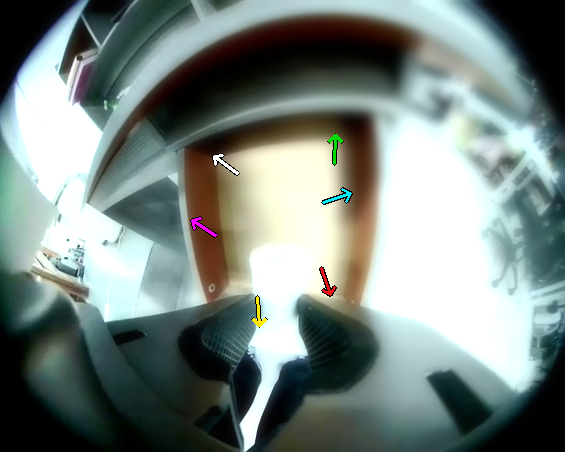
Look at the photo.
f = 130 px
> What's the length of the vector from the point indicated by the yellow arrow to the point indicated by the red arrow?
~13.2cm
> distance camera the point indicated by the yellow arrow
~10.2cm
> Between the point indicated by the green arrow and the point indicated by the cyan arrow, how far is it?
~7.3cm
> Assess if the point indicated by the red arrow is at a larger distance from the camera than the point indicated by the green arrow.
Yes
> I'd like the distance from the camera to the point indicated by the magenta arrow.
~14.6cm
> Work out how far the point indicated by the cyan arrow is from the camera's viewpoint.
~14.9cm
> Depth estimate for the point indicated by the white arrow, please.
~16.7cm
